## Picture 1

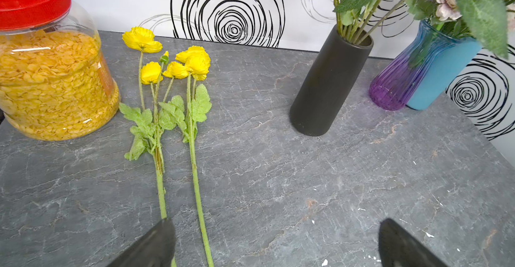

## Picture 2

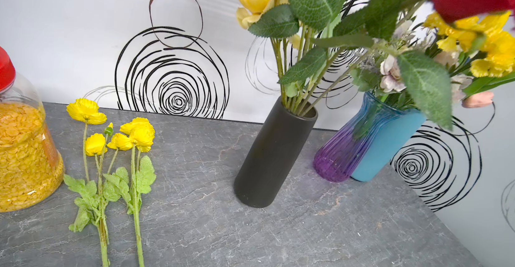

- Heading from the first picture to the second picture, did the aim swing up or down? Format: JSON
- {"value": "up"}
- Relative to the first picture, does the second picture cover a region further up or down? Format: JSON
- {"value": "up"}
